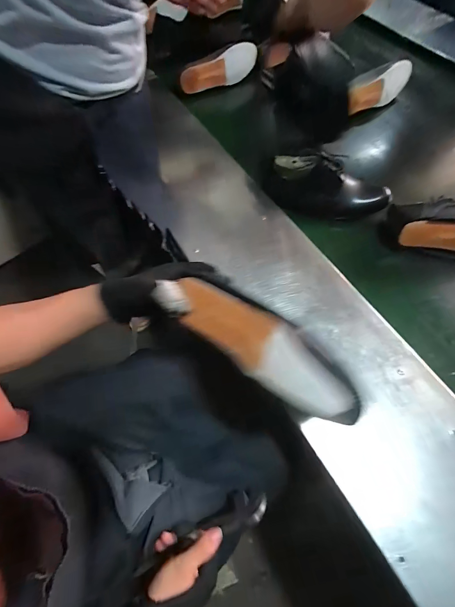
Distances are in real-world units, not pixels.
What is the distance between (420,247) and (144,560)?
686mm

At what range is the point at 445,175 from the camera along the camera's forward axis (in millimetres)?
1209

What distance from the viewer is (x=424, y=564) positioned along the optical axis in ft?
1.16

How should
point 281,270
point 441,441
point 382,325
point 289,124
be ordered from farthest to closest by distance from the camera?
1. point 289,124
2. point 281,270
3. point 382,325
4. point 441,441

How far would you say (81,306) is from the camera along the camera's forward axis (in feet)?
1.25

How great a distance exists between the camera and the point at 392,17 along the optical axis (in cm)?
114.0

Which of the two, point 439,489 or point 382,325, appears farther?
point 382,325

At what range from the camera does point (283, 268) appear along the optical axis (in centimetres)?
54.1

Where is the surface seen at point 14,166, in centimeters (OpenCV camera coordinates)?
(-36.9, -23.8, 49.4)

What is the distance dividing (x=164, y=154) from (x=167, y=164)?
2.5cm

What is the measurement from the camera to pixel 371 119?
768mm

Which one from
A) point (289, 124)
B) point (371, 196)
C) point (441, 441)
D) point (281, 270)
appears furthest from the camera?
point (289, 124)

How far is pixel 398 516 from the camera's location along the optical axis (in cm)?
37.4

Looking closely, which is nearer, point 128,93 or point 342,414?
point 342,414

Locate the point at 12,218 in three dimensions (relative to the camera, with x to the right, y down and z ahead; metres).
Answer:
(-0.871, -0.346, 1.154)

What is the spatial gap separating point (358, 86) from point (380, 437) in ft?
2.66

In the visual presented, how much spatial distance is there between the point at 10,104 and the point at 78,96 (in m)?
0.10

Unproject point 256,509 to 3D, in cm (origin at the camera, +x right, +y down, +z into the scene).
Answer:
(4.0, 27.7, 39.6)

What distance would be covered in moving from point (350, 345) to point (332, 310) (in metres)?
0.07

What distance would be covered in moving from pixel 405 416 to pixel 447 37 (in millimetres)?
1525

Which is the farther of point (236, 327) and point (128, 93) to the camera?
point (128, 93)

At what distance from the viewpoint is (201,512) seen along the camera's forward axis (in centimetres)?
42.5

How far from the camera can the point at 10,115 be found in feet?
1.38
